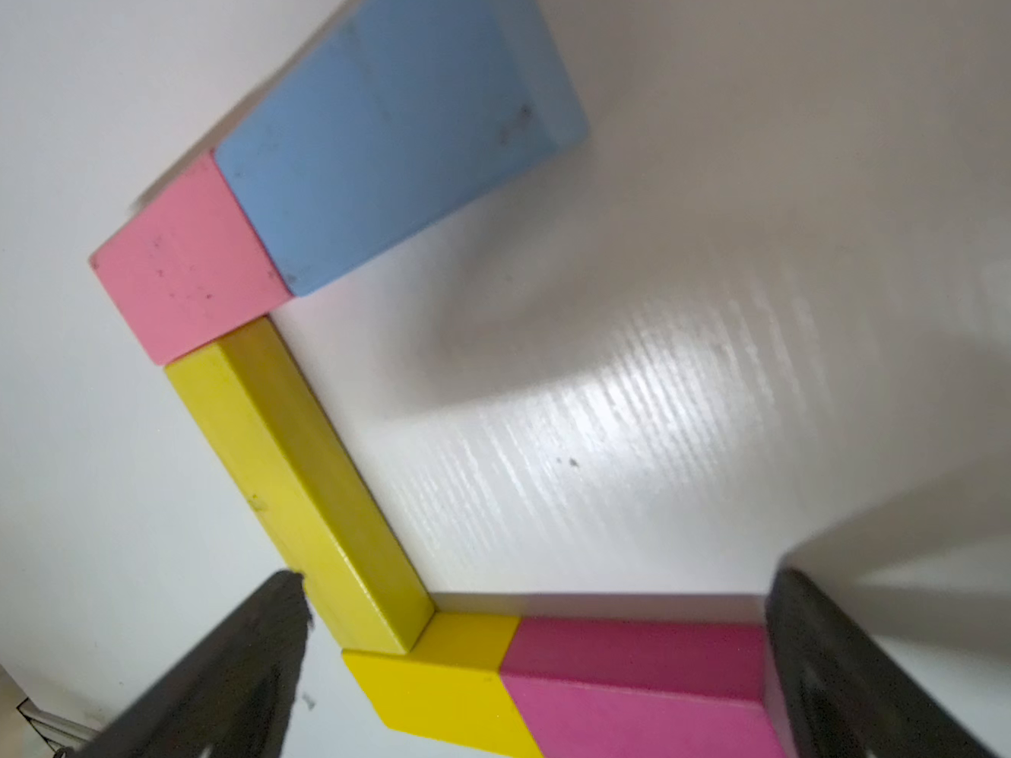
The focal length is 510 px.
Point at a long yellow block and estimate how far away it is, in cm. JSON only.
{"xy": [239, 383], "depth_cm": 11.8}
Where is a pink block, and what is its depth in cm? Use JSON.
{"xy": [188, 275], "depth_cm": 10.6}
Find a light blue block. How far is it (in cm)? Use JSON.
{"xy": [426, 104], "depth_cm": 7.2}
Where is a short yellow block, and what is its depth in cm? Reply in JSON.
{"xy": [436, 690], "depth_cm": 13.3}
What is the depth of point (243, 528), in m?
0.165
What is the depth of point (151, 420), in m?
0.162
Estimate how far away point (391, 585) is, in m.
0.135
